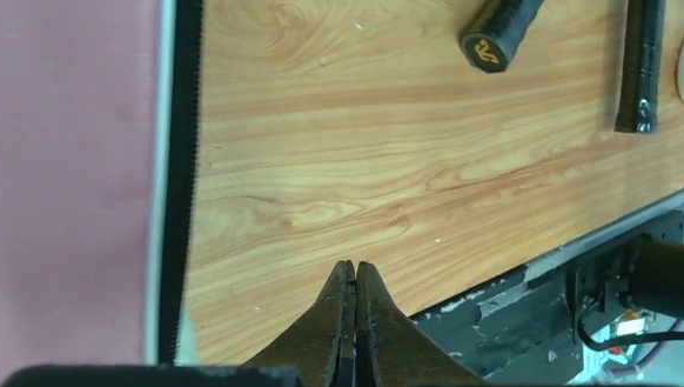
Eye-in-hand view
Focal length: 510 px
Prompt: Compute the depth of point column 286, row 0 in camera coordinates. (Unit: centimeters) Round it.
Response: 22 centimeters.

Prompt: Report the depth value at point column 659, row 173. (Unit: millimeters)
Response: 466 millimeters.

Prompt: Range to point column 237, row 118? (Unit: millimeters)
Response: 218 millimeters.

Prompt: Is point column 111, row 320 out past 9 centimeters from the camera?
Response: Yep.

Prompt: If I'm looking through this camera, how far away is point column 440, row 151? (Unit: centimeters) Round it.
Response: 29 centimeters.

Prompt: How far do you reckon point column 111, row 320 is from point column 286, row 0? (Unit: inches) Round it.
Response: 6 inches.

